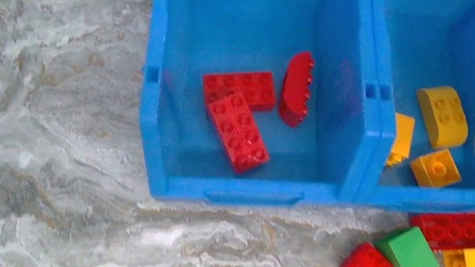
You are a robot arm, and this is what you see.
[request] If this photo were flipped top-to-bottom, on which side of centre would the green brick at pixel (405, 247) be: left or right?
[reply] Right
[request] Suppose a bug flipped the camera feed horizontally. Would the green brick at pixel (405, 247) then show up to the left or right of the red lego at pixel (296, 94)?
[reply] Left
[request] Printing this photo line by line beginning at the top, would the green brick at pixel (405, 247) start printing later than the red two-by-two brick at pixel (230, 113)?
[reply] Yes
